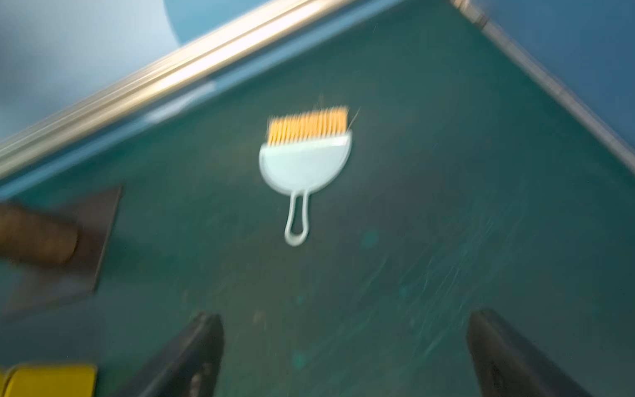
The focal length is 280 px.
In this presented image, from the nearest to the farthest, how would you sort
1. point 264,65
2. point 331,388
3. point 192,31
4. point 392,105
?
point 331,388, point 392,105, point 192,31, point 264,65

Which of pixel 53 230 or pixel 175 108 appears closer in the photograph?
pixel 53 230

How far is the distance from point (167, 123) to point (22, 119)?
0.21 m

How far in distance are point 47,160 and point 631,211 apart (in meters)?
0.76

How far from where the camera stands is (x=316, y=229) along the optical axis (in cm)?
31.0

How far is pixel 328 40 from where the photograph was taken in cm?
43.8

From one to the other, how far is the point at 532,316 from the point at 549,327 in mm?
12

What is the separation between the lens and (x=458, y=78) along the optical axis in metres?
0.33

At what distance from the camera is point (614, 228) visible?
21.7cm

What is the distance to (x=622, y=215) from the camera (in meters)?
0.22

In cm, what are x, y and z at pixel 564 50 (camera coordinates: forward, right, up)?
(27.6, 27.3, 15.1)

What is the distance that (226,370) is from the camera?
0.28 m

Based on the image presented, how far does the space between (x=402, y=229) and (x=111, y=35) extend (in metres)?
0.46

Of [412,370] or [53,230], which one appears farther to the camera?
[53,230]

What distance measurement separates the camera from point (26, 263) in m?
0.38

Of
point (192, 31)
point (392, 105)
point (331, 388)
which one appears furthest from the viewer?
point (192, 31)

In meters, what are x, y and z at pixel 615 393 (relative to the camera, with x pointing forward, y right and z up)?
(0.185, 0.201, -0.122)

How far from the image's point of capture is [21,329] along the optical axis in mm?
394

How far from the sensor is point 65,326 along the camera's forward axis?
1.221ft

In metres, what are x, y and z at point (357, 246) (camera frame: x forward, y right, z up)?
(0.286, 0.042, -0.044)

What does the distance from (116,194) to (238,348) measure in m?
0.31

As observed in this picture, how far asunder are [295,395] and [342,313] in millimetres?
72

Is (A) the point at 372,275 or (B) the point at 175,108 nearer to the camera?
(A) the point at 372,275
